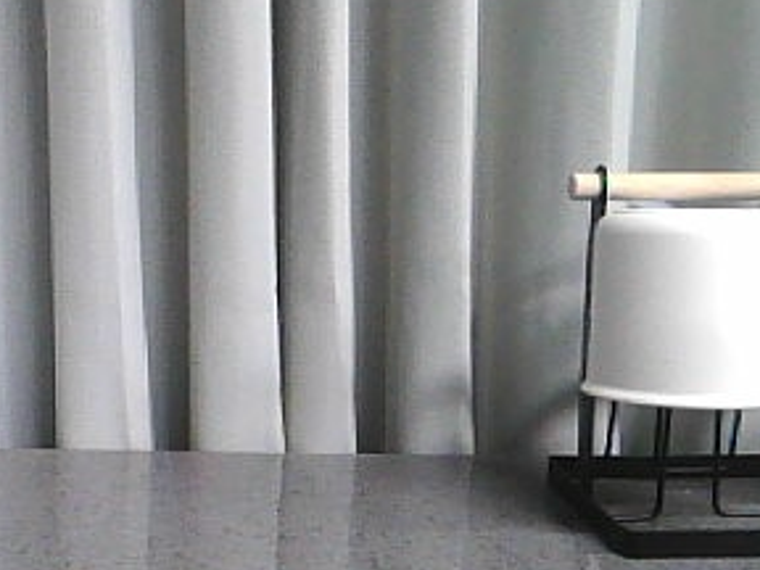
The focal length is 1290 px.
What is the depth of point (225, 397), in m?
0.798
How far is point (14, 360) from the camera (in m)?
0.819
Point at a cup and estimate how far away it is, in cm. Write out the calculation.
Pixel: (690, 323)
Opposite edges: (727, 406), (732, 208)
Apparent size = √((732 - 727)² + (406 - 208)²) = 198 px
Actual size ≈ 8.9 cm
Depth = focal length × actual size / apparent size = 1290 × 8.9 / 198 = 58.0 cm
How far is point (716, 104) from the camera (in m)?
0.785
